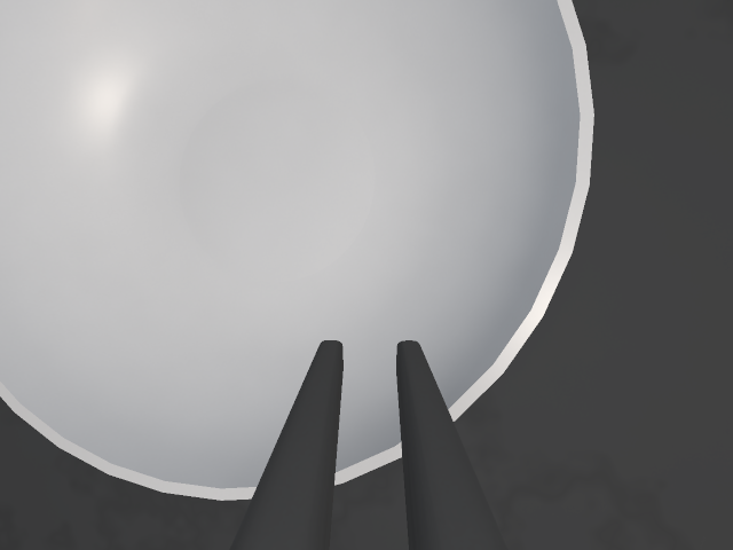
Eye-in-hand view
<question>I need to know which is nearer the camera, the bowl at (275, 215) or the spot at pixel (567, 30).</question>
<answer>the spot at pixel (567, 30)</answer>
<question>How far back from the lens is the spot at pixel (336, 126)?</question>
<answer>14.4 centimeters</answer>
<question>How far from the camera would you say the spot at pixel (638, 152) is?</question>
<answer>13.5 centimeters</answer>
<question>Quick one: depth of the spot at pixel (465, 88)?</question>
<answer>12.4 centimeters</answer>
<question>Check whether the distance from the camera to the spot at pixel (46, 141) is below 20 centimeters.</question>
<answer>yes</answer>
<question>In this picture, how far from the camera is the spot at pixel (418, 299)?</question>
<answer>12.9 centimeters</answer>
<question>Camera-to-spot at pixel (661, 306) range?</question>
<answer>13.4 centimeters</answer>
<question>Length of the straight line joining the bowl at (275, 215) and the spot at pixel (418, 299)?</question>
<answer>6.0 centimeters</answer>
